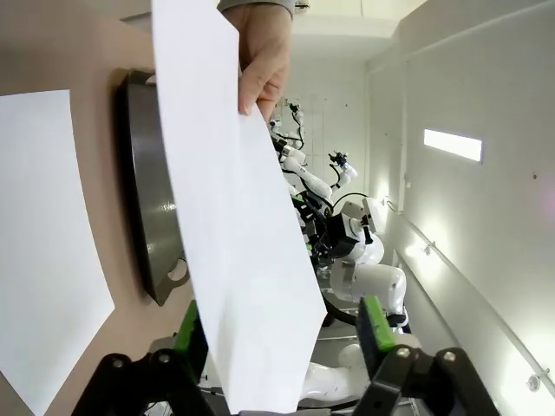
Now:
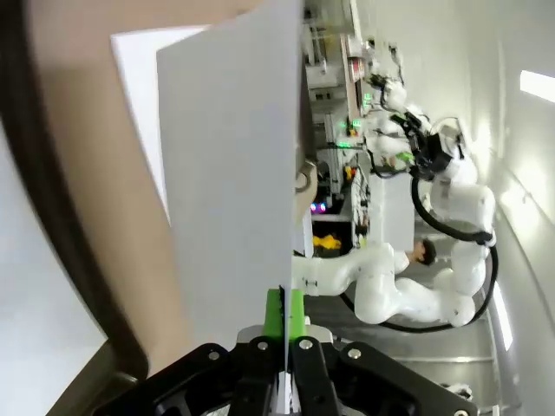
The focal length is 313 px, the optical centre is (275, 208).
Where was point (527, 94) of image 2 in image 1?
[430, 148]
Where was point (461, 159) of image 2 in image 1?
[369, 242]
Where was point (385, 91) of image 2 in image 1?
[283, 152]
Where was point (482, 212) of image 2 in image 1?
[393, 296]
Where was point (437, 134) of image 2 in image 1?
[340, 215]
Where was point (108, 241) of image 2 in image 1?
out of view
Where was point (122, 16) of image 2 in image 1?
out of view
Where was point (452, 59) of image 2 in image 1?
[353, 116]
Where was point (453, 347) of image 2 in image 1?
hidden
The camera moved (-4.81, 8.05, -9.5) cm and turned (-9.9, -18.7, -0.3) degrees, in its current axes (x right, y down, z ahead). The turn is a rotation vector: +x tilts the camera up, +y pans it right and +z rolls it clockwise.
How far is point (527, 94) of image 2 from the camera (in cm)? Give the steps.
In image 1: (430, 148)
Lens distortion: too large to triangulate
Depth by eye ~ 246.0 cm
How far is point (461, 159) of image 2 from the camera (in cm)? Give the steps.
In image 1: (369, 242)
Lens distortion: too large to triangulate
Depth by eye ~ 62.6 cm
